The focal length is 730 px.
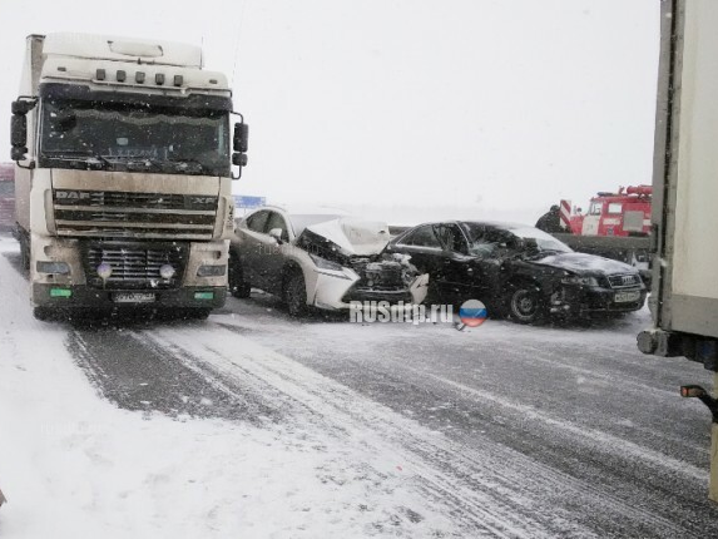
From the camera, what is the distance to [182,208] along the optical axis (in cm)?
887

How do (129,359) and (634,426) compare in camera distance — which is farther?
(129,359)

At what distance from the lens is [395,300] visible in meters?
11.0

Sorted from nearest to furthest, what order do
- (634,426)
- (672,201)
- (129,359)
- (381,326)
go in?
1. (672,201)
2. (634,426)
3. (129,359)
4. (381,326)

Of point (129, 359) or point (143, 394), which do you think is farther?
point (129, 359)

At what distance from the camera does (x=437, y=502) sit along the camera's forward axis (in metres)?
4.08

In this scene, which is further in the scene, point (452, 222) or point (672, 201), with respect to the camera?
point (452, 222)

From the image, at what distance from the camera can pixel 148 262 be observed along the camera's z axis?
896 cm

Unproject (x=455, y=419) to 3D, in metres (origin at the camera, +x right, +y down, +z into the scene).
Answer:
(0.76, 1.18, 5.76)

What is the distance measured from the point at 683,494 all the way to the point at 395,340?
544cm

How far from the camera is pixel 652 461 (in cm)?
488

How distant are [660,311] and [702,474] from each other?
2.01 meters

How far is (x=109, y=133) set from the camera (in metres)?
8.74

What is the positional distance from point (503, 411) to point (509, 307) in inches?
224

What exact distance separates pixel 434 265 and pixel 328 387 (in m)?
6.10

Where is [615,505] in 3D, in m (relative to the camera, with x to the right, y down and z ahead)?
(1.44, 1.33, 4.11)

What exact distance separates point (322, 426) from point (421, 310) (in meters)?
6.85

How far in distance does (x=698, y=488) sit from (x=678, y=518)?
55 centimetres

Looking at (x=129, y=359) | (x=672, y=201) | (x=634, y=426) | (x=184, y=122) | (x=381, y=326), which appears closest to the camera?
(x=672, y=201)

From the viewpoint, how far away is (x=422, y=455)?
4.85m

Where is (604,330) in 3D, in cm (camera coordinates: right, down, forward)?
(370, 92, 1103)

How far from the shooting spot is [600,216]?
21689 mm

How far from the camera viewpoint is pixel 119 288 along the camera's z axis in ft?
29.2
